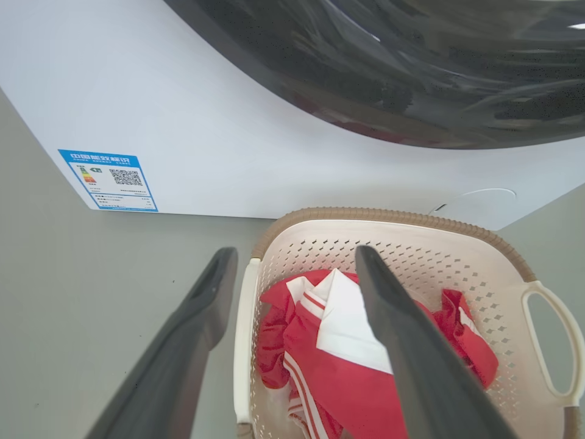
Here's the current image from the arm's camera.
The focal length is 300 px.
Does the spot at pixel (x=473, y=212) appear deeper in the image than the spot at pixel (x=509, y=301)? Yes
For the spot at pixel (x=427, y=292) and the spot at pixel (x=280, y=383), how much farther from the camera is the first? 9.0 centimeters
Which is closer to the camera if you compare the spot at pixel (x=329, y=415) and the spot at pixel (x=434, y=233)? The spot at pixel (x=329, y=415)
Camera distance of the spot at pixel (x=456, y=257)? 35.0 centimeters
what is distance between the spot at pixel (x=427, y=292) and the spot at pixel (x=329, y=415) 20.3 centimeters
